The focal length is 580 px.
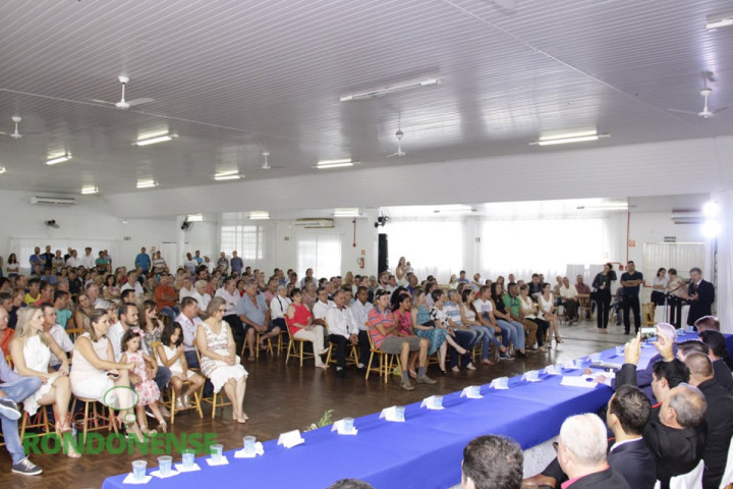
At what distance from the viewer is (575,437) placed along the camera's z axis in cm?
220

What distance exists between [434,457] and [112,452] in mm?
2997

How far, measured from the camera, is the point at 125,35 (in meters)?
4.97

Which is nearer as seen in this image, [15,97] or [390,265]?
[15,97]

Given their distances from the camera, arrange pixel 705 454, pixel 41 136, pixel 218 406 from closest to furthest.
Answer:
pixel 705 454 < pixel 218 406 < pixel 41 136

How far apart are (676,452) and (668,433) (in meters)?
0.09

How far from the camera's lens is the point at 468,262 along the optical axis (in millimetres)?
17322

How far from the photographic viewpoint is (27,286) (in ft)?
27.6

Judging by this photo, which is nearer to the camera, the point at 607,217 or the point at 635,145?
the point at 635,145

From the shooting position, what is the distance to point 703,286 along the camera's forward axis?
9.01 m

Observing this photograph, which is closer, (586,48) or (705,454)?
(705,454)

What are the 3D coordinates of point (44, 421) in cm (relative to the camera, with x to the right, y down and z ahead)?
(-268, 147, 478)

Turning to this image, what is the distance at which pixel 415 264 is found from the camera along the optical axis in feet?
59.5

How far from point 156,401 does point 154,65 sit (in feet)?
10.7

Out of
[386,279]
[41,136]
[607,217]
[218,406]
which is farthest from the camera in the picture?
[607,217]

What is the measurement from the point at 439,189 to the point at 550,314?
3410mm

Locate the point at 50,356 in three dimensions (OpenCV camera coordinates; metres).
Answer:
(-2.74, 0.97, 4.98)

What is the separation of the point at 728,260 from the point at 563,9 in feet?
22.3

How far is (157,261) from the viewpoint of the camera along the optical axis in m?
18.2

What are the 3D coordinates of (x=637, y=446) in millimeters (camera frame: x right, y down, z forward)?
(1222, 911, 2621)

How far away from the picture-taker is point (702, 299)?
9.04 meters

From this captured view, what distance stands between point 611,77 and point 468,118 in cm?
220

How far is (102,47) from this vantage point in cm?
526
